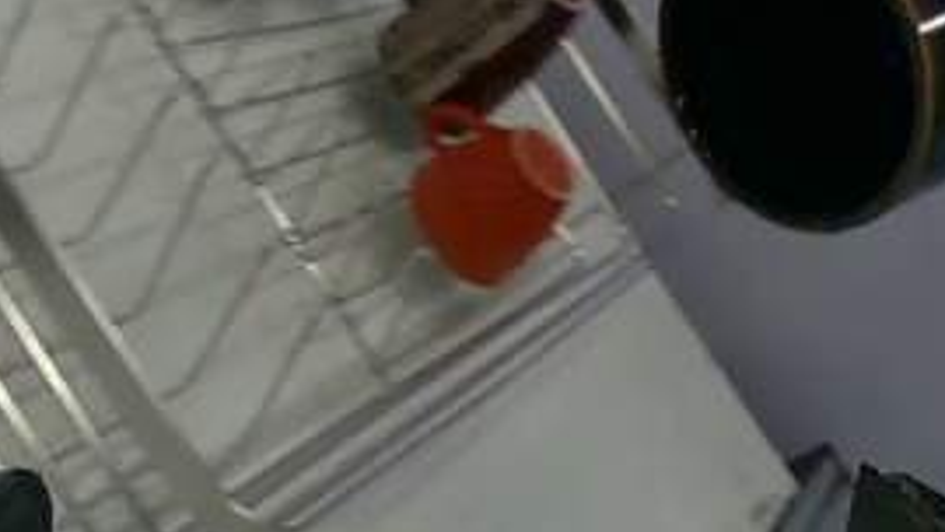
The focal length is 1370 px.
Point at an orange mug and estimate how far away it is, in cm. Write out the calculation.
Position in the image: (491, 194)
Endpoints: (462, 276), (507, 126)
Span in pixels = √((507 − 462)² + (276 − 126)²) = 157 px
Real span ≈ 6.8 cm
Depth = focal length × real span ÷ span in pixels = 1370 × 6.8 ÷ 157 = 59.3 cm
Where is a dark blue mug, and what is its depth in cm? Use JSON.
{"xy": [841, 19], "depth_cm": 27.0}
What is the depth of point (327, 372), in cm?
55.2
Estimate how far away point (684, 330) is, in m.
0.80
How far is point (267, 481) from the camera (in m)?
0.49
